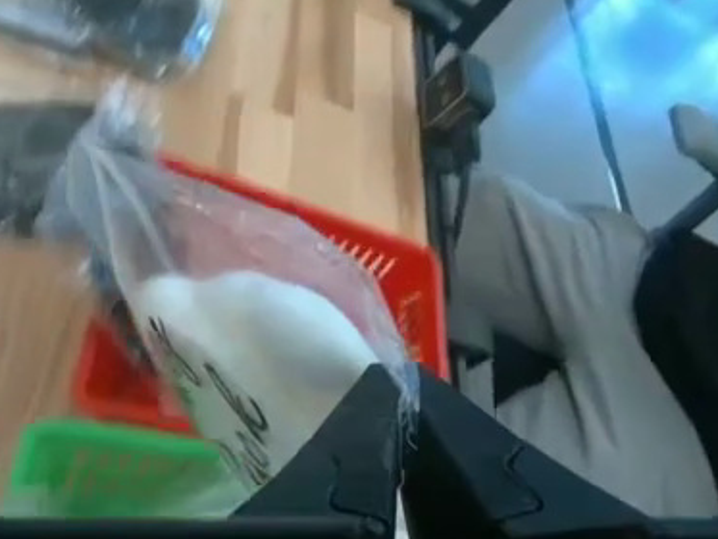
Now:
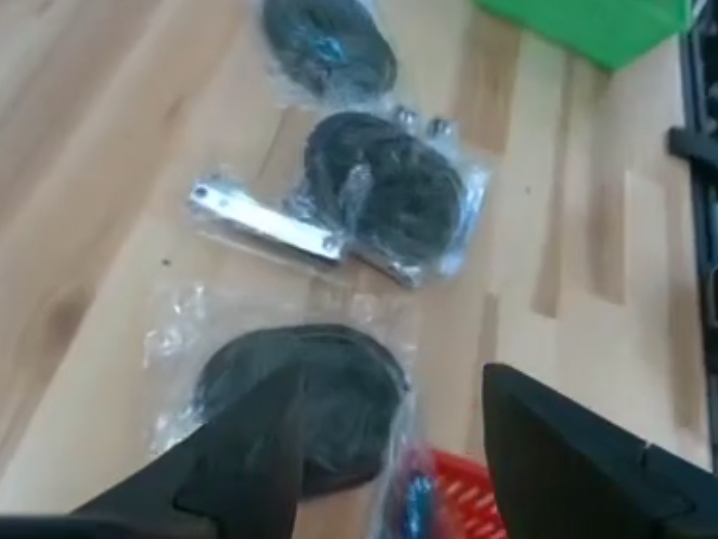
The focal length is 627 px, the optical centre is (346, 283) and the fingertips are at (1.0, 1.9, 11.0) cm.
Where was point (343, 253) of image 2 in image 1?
[84, 43]
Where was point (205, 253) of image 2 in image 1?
out of view
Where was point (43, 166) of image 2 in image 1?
out of view
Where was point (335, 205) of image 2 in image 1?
[72, 2]
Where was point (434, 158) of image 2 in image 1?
out of view
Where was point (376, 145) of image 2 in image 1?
out of view
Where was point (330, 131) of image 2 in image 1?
out of view
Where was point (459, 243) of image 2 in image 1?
[197, 43]
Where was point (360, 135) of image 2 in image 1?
out of view
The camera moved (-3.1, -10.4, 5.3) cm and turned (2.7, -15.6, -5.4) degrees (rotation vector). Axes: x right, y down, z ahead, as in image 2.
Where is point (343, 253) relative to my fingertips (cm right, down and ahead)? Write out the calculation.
In image 1: (84, 43)
Lens distortion: small
Corrected for the turn = (84, 43) rotated by (-2.7, 15.6, 5.4) degrees = (290, 77)
Disparity in y = 77 − 253 = -176 px
Pixels from centre = 77 − 283 = -206 px
Depth = (focal length × move down − pixels from centre × move ahead) ÷ disparity = (627 × (-10.4) − (-206) × 5.3) ÷ (-176) = (-6520.8 − (-1091.8)) ÷ (-176) = -5429 ÷ (-176) = 30.8 cm
Right of the camera = (x − centre x) × depth ÷ focal length = (343 − 346) × 30.8 ÷ 627 = -0.1 cm
Down from the camera = (y − centre y) × depth ÷ focal length = (253 − 283) × 30.8 ÷ 627 = -1.5 cm
From the fingertips = (right, down, depth) − fingertips = (-0.1, -1.5, 30.8) − (1.0, 1.9, 11.0) = (-1.1, -3.4, 19.8) cm
Would the fingertips close on that exact spot? no
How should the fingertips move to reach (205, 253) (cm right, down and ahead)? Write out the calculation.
In image 1: out of view, so can't triangulate
Depth ≈ 29.4 cm
Right of the camera = (x − centre x) × depth ÷ focal length = (205 − 346) × 29.4 ÷ 627 = -6.6 cm
Down from the camera = (y − centre y) × depth ÷ focal length = (253 − 283) × 29.4 ÷ 627 = -1.4 cm
From the fingertips = (right, down, depth) − fingertips = (-6.6, -1.4, 29.4) − (1.0, 1.9, 11.0) = (-7.6, -3.3, 18.4) cm
Would the fingertips close on that exact spot? no
